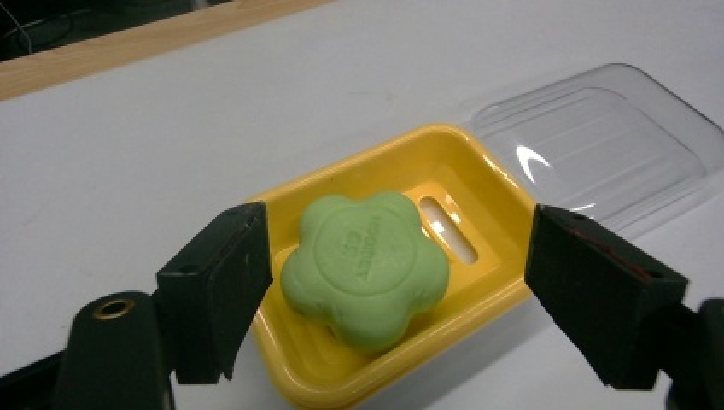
Let me know the depth of the spot at pixel (381, 344). Report lengths in meters. No need to be exact.
0.13 m
What's nearer the camera in this picture, the spot at pixel (313, 26) or the spot at pixel (402, 289)?
The spot at pixel (402, 289)
Tell me which of the spot at pixel (665, 142) and the spot at pixel (429, 151) sits nearer to the lens.
The spot at pixel (429, 151)
